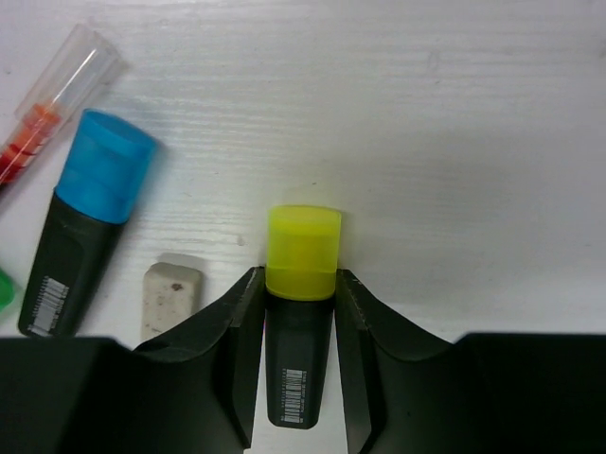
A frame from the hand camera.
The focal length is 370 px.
- To pick up the yellow-ended highlighter at [304, 232], how wide is it across? (in cm)
- about 1.7 cm
